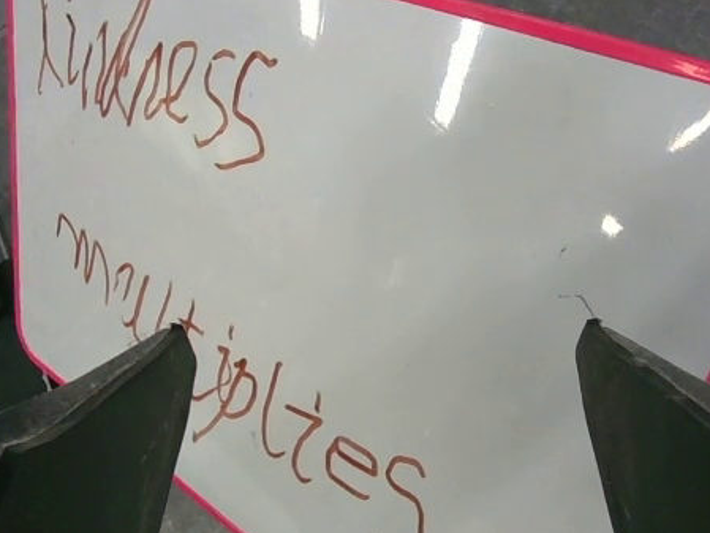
Of point (492, 95) and point (244, 506), which one is farther from the camera?
Point (244, 506).
Of point (5, 348) and point (307, 155), which one is farther from the camera?
Point (5, 348).
Of point (475, 378) and point (225, 48), which one is farther from the camera?
Point (225, 48).
For this image, determine the depth of point (400, 165). (in centimetres)
25.9 cm.
